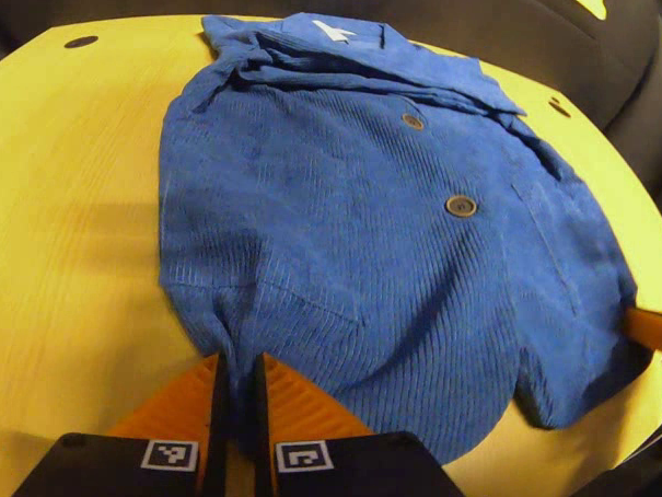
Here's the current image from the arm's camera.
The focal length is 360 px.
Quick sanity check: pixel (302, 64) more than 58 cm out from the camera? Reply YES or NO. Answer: NO
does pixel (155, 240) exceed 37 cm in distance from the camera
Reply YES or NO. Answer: NO
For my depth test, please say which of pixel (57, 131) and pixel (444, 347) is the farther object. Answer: pixel (57, 131)
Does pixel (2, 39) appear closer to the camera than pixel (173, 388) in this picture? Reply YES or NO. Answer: NO
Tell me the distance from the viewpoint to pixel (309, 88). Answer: about 30.4 cm
